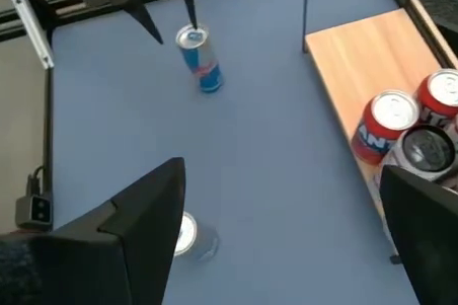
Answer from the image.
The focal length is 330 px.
The fingertips would come level with the blue can at column 194, row 43 after a forward move of 44 centimeters.
The lateral correction needed for the blue can at column 194, row 43 is to the left.
